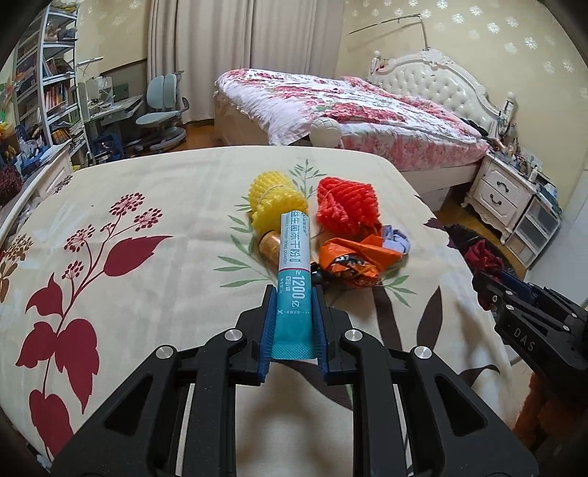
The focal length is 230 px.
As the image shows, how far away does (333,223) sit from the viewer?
0.212m

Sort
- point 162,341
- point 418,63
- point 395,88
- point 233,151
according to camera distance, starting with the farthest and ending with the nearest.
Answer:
point 395,88
point 418,63
point 233,151
point 162,341

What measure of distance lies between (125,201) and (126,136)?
2694mm

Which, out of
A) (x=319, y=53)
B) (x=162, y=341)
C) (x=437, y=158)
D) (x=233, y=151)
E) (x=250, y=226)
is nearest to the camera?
(x=162, y=341)

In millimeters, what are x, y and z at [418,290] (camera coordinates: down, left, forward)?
(52, -120, 194)

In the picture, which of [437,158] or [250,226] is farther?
[437,158]

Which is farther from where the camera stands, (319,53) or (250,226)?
(319,53)

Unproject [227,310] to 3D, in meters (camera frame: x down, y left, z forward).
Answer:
(0.057, 0.052, 0.164)

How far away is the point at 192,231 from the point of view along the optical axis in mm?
223

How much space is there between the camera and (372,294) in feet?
0.615

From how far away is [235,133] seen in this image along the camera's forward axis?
1.524 meters

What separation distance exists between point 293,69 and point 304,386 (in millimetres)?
3253

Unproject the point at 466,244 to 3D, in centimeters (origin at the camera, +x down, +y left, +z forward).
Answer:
(1.6, -38.1, 40.1)

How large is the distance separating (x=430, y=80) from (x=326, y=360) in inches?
108.12

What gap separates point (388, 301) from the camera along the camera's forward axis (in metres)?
0.184

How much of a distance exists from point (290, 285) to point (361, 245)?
0.078m

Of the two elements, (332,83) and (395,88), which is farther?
(395,88)

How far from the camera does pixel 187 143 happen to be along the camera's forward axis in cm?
201.9

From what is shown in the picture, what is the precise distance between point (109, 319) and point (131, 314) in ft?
0.084

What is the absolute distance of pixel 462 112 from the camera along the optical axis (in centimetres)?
150.9

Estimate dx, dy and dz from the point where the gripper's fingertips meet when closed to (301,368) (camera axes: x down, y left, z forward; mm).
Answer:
(56, -4, 7)

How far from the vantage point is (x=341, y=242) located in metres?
0.181

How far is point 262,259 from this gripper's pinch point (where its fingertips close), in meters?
0.081

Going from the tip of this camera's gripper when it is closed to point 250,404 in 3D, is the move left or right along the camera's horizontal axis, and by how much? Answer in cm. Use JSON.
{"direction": "left", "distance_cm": 2.9}

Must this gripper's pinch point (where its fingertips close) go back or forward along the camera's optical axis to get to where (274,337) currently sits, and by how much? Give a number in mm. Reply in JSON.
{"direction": "back", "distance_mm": 26}

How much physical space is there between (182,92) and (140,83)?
0.568 meters

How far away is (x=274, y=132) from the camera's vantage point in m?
0.648
